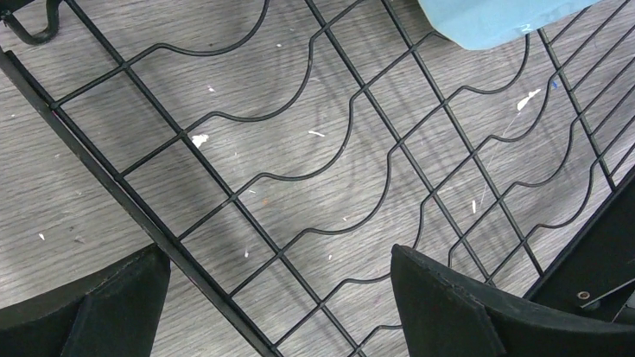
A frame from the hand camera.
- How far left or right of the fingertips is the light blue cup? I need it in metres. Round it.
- right 0.10 meters
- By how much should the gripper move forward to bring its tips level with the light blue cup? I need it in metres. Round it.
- 0.11 meters
